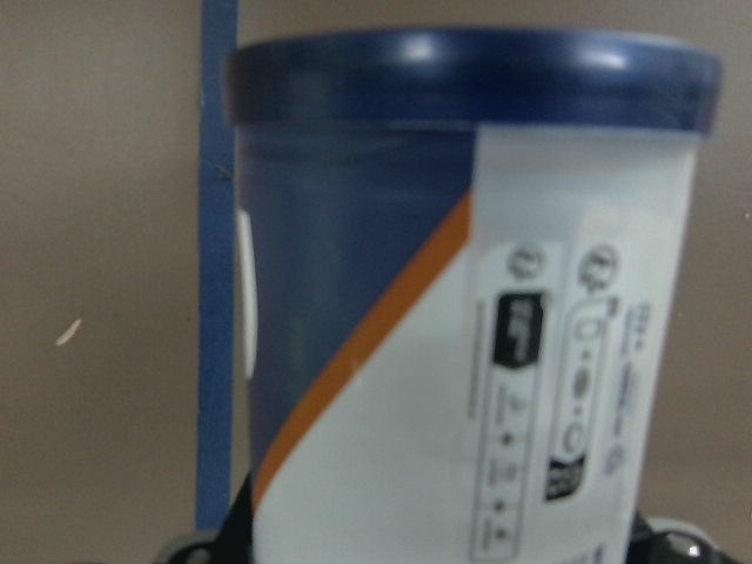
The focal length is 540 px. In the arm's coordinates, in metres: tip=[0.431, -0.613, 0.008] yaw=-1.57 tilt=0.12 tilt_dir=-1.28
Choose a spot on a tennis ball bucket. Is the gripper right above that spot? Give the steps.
Tennis ball bucket: at (470, 295)
Going straight down, the gripper lands at: (412, 466)
Gap right in the image: about -0.006 m (measured parallel to the ground, though from here the point appears right of the landing spot)
Gap up in the image: about 0.062 m
Image right, in the arm's axes = (cos(yaw), sin(yaw)) = (cos(-1.57), sin(-1.57)) = (0.001, -1.000)
Image up, in the arm's axes = (-sin(yaw), cos(yaw)) = (1.000, 0.001)
Move = gap right * image right + gap up * image up = -0.006 * (0.001, -1.000) + 0.062 * (1.000, 0.001) = (0.062, 0.006) m
Goal = tip + move = (0.431, -0.613) + (0.062, 0.006) = (0.493, -0.607) m
Length of the move = sqrt(0.062^2 + 0.006^2) = 0.062 m
Lined up (within 0.02 m)? 0.062 >= 0.02, so no
